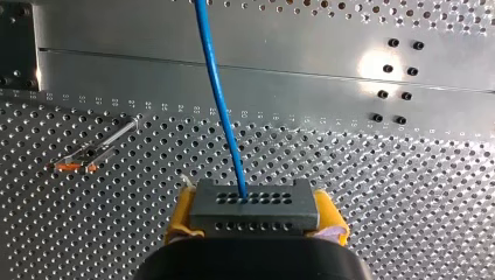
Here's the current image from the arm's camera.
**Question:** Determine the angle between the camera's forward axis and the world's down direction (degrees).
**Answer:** 16 degrees

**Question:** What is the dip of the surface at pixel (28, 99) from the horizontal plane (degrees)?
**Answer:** 0 degrees

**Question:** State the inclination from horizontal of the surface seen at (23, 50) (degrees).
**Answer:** 1 degree

